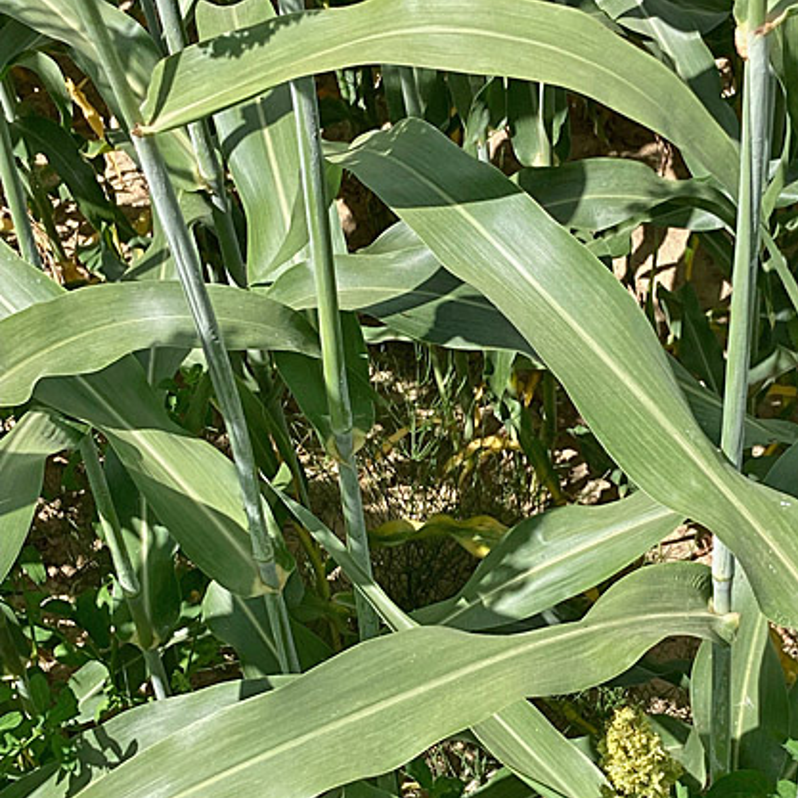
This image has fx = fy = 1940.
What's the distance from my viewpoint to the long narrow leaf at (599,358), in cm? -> Approximately 152.9 cm.
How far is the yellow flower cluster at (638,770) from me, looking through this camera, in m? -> Approximately 1.565 m.
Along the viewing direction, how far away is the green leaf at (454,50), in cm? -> Approximately 142.1 cm.
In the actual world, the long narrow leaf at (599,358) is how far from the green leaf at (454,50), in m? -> Approximately 0.273 m.
